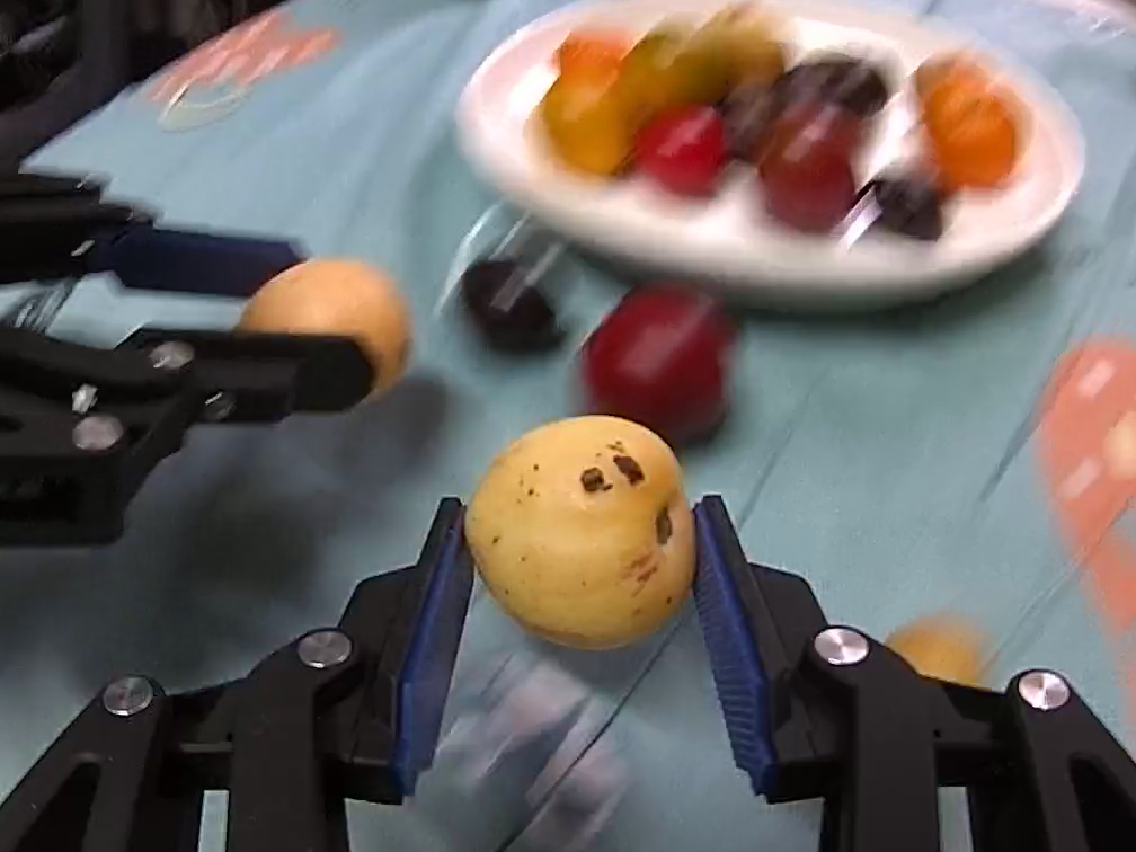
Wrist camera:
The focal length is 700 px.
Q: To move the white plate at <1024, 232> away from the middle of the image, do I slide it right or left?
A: right
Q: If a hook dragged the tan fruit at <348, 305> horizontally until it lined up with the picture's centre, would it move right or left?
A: right
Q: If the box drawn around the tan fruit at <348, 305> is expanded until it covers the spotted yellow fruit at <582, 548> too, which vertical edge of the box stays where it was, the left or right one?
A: left
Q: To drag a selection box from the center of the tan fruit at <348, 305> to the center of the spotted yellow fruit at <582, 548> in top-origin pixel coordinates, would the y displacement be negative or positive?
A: positive
